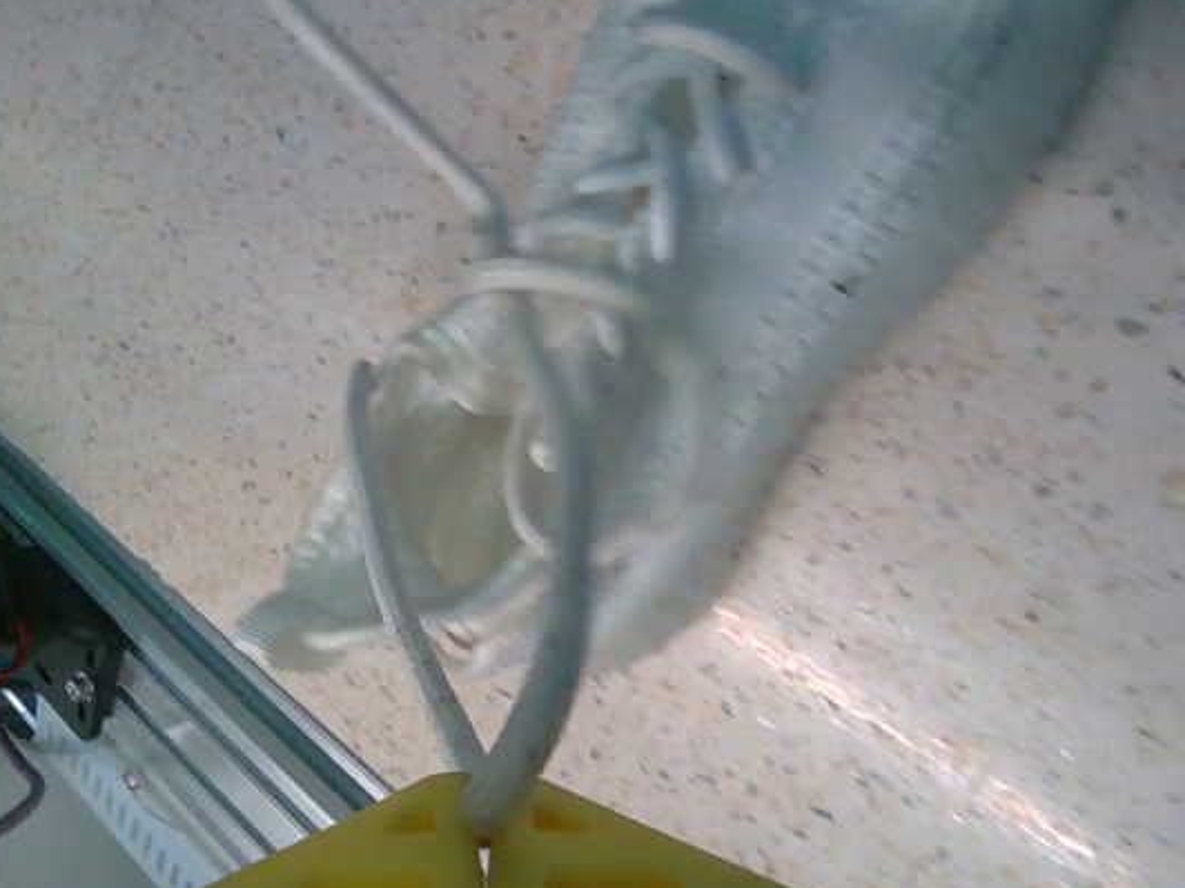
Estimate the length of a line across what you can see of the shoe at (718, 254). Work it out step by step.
Physical size ≈ 7.8 cm
Edges: (556, 134), (860, 359)
Apparent size = √((860 - 556)² + (359 - 134)²) = 378 px
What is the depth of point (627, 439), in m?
0.171
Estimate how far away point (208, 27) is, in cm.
29.3
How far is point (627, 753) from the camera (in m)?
0.251
